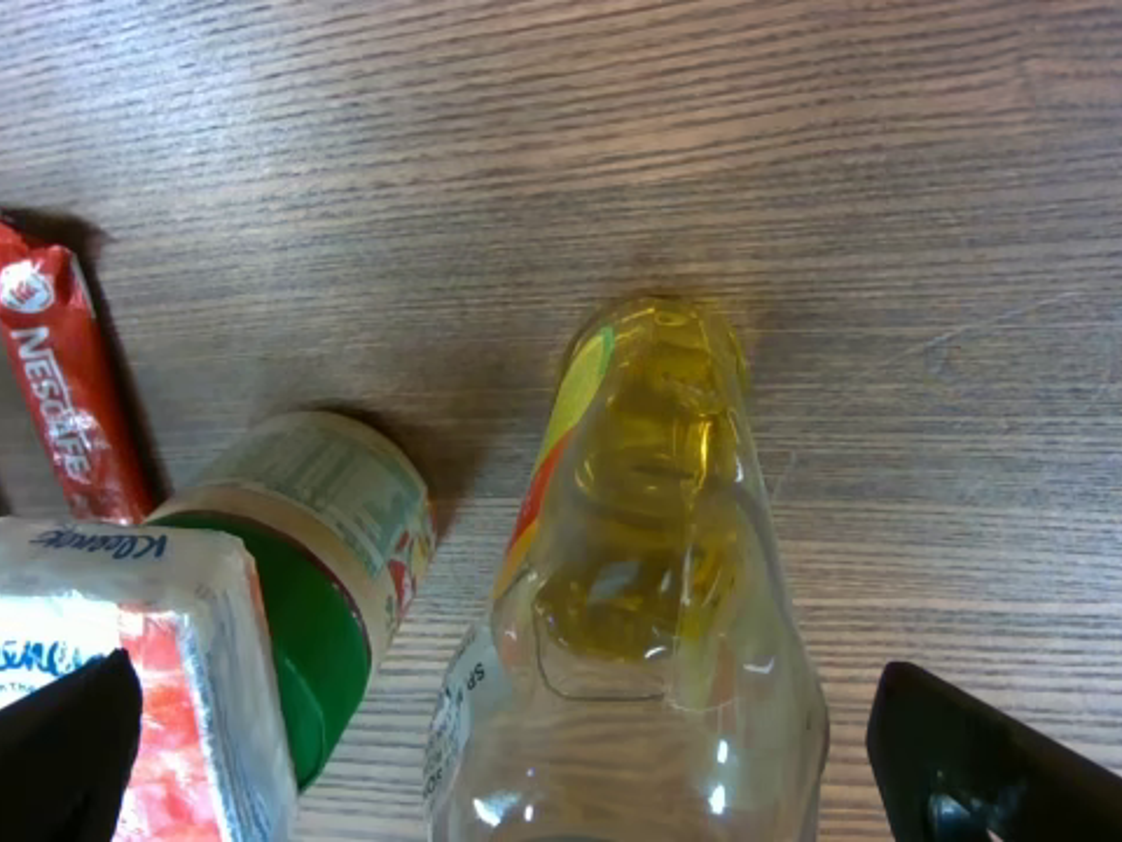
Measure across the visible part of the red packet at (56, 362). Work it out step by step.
Physical size: about 2.8 cm
Edge pixels: (16, 377), (104, 346)
Size in pixels = sqrt((104 - 16)^2 + (377 - 346)^2) = 93 px
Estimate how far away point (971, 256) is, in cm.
16.8
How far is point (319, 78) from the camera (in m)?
0.181
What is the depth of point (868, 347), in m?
0.181
